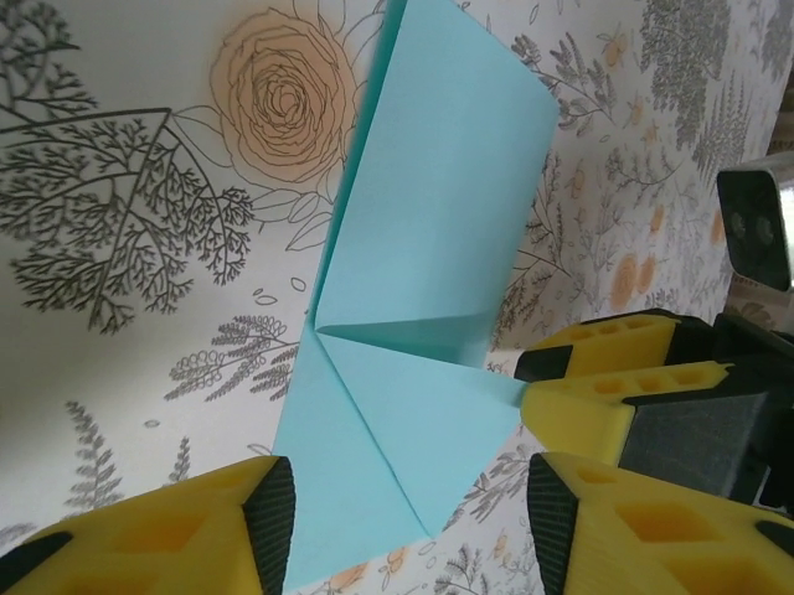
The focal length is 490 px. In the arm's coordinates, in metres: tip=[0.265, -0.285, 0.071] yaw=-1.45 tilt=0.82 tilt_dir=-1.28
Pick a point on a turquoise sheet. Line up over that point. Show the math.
Turquoise sheet: pixel (434, 186)
Spot straight below the gripper: (258, 381)
Offset right in the image ≈ 0.070 m
Offset up in the image ≈ 0.046 m
Image right, in the arm's axes = (cos(yaw), sin(yaw)) = (cos(-1.45), sin(-1.45)) = (0.121, -0.993)
Image up, in the arm's axes = (-sin(yaw), cos(yaw)) = (0.993, 0.121)
Move = offset right · image right + offset up · image up = 0.070 · (0.121, -0.993) + 0.046 · (0.993, 0.121) = (0.054, -0.064) m
New position = tip + move = (0.265, -0.285) + (0.054, -0.064) = (0.319, -0.349) m
Distance to move = √(0.054² + (-0.064)²) = 0.084 m
Lined up before moving (within 0.02 m)? 0.084 ≥ 0.02, so no
